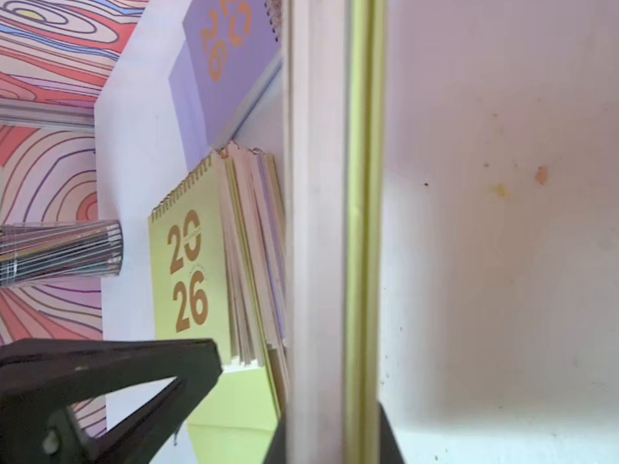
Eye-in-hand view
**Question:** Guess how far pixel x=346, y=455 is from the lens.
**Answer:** 6.4 centimeters

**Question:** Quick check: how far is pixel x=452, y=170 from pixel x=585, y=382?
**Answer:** 10.4 centimeters

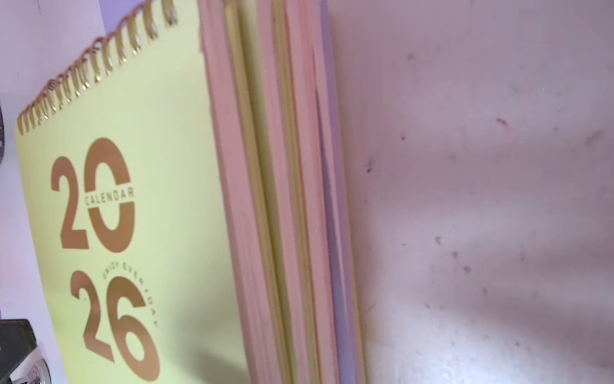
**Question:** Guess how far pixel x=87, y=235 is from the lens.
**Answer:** 13.4 centimeters

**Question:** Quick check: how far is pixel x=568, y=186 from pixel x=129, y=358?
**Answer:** 15.2 centimeters

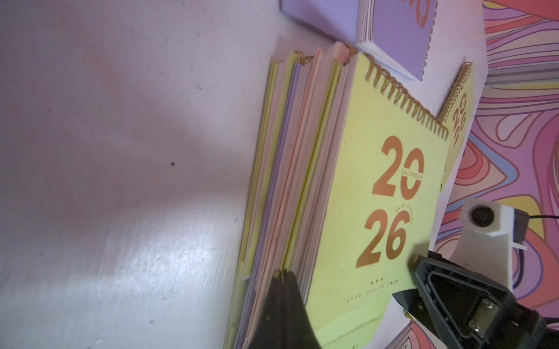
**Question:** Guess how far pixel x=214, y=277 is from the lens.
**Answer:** 12.8 centimeters

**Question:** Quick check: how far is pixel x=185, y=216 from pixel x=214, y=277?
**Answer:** 4.7 centimeters

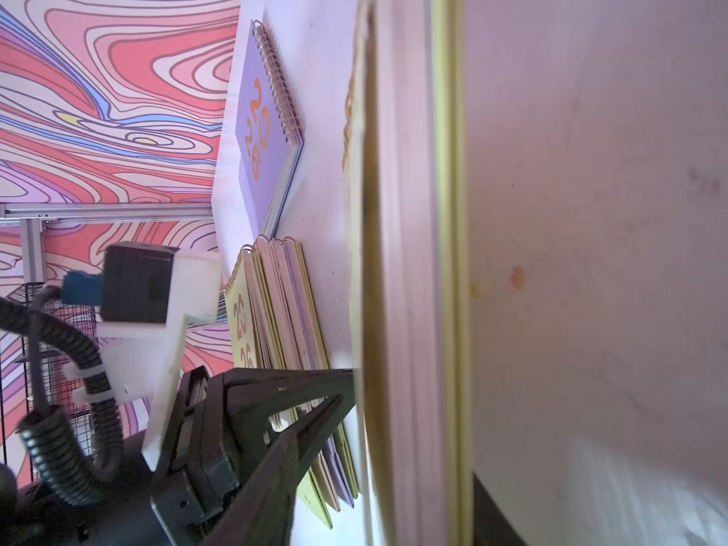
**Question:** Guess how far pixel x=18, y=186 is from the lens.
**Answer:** 62.7 centimeters

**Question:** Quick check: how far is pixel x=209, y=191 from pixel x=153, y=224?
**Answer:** 17.3 centimeters

